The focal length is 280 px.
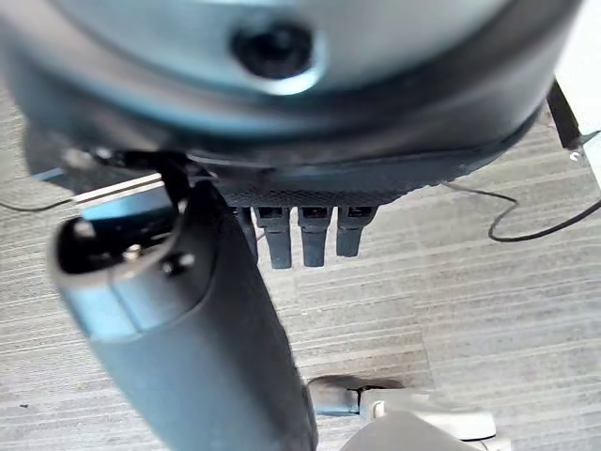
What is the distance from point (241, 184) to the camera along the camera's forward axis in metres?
0.073

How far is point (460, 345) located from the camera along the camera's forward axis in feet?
1.893

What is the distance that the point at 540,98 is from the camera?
0.200 ft

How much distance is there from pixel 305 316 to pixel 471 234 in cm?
40.2

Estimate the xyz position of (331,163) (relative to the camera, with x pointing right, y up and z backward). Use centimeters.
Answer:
(0.7, 1.6, -6.5)

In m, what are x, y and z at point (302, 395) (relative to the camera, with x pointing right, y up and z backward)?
(0.001, -0.064, -0.114)

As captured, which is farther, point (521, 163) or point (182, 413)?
point (521, 163)

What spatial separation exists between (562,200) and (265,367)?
0.754 metres

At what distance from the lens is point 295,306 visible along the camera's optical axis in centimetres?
65.3

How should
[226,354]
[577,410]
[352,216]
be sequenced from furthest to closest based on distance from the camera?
[577,410], [352,216], [226,354]

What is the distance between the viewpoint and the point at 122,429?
68.1 centimetres

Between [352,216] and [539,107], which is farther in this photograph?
[352,216]

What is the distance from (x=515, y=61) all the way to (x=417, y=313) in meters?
0.620

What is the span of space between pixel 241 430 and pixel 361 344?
58.4 centimetres

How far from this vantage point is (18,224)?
89.6 cm

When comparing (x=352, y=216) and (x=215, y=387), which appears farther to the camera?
(x=352, y=216)

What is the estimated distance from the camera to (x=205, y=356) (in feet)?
0.204

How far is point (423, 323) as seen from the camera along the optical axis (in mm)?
595

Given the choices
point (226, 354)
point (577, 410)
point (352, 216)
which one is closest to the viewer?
point (226, 354)

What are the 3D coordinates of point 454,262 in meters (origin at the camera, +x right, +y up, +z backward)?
(0.329, -0.058, -0.602)

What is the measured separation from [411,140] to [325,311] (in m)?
0.608

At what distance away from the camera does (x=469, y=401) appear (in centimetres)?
56.2
